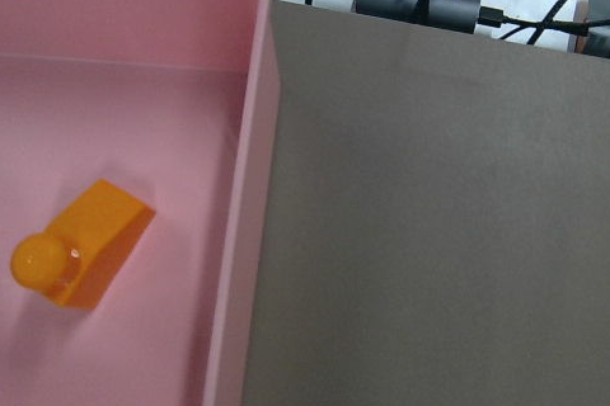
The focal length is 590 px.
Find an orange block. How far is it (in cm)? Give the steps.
Pixel: (69, 263)
Opposite edges: (44, 294), (113, 187)
Size in pixels = √((113 - 44)² + (294 - 187)²) = 127 px
Actual size ≈ 6.5 cm
Distance = focal length · actual size / size in pixels = 590 · 6.5 / 127 = 30.2 cm
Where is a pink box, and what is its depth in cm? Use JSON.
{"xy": [87, 67], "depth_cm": 36.4}
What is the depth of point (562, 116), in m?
0.344
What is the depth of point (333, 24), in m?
0.366
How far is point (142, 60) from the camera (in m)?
0.358
